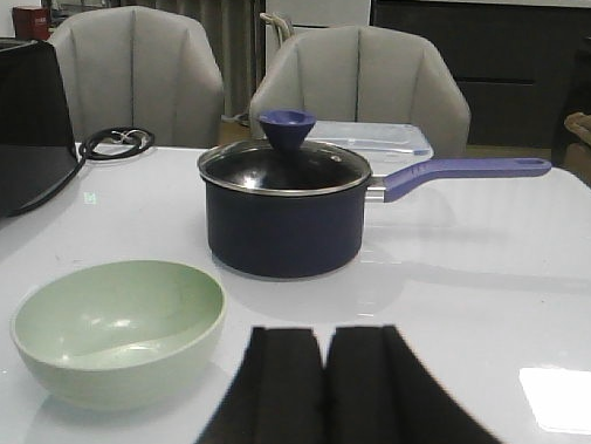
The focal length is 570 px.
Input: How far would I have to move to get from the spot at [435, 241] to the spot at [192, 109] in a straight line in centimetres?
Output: About 93.7 centimeters apart.
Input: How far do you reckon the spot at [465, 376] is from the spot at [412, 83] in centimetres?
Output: roughly 97.6 centimeters
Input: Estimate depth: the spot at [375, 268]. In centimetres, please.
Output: The depth is 56.5 centimeters.
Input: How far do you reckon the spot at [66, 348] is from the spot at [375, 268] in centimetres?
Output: The distance is about 28.4 centimeters.
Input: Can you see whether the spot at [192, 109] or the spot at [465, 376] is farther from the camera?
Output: I'd go with the spot at [192, 109].
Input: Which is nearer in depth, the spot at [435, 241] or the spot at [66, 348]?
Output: the spot at [66, 348]
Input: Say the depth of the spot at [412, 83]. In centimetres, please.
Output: 128.6 centimeters, roughly.
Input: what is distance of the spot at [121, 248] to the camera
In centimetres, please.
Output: About 59.0 centimeters from the camera.
